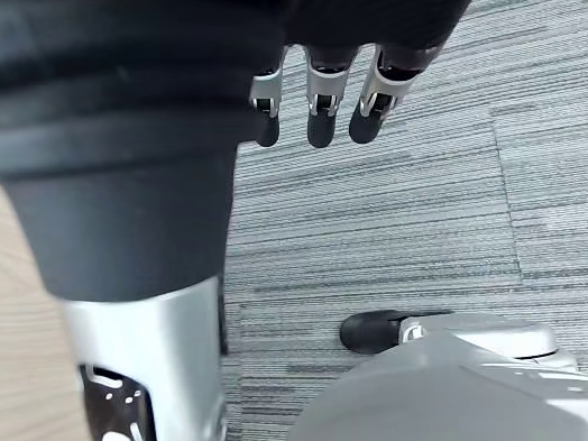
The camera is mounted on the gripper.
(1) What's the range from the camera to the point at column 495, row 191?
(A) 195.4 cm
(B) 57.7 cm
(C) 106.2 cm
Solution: B
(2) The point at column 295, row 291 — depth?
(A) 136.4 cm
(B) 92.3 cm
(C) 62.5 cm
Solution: C
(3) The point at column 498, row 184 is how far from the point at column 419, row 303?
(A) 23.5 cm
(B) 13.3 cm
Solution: A
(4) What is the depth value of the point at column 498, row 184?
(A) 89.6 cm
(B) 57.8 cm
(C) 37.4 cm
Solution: B
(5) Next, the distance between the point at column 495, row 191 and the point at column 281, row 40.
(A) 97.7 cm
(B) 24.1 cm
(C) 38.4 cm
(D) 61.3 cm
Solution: D
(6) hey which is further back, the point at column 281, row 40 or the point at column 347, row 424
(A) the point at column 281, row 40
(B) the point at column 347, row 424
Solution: B
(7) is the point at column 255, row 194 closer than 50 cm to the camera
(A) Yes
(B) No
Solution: B
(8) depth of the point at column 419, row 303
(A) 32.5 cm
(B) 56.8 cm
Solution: B
